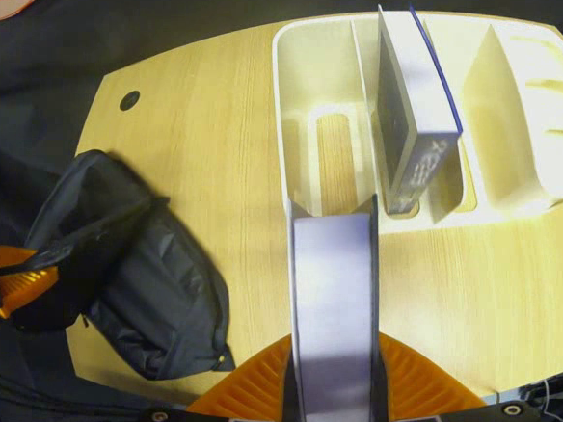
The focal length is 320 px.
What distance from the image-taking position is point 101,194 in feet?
1.53

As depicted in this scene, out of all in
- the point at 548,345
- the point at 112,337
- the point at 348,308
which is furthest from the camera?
the point at 112,337

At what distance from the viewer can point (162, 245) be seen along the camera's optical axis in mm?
425

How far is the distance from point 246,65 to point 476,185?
45.8 centimetres

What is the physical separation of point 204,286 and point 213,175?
193mm

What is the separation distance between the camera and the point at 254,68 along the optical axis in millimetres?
510

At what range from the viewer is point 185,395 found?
423mm

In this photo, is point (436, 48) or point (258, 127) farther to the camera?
point (258, 127)

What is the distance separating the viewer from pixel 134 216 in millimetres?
410

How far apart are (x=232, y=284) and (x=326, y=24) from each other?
397 millimetres

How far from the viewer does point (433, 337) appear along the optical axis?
1.103 ft

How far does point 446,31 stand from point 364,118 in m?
0.20

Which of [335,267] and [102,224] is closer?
[335,267]

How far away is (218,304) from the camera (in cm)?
41.3

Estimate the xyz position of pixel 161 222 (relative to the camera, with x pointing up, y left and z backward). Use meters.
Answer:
(-0.018, 0.180, -0.437)

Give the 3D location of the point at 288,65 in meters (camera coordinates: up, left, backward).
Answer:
(0.191, -0.003, -0.322)

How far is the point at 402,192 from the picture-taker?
282mm

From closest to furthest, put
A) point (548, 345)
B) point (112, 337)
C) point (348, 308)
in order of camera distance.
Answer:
point (348, 308) → point (548, 345) → point (112, 337)

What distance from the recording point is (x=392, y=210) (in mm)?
353

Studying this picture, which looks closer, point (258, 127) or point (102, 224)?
point (102, 224)

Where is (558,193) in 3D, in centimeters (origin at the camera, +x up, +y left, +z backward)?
(2.2, -26.6, -21.0)

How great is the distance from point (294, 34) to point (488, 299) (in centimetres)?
43.9

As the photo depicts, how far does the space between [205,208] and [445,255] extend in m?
0.35
